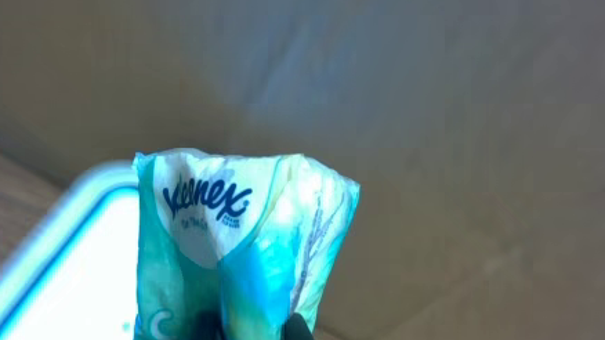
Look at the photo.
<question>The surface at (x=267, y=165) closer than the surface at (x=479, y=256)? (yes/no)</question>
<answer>Yes</answer>
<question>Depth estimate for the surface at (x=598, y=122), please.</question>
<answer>0.179 m</answer>
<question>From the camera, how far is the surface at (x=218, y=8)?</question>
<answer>0.180 m</answer>
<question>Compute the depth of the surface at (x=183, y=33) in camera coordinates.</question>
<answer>0.189 m</answer>
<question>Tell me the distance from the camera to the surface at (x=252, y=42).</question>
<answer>0.186 m</answer>
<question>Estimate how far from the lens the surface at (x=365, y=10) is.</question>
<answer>0.170 m</answer>
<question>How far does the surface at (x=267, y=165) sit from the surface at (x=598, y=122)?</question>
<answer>0.154 m</answer>
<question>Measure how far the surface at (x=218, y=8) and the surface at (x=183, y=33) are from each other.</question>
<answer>0.021 m</answer>
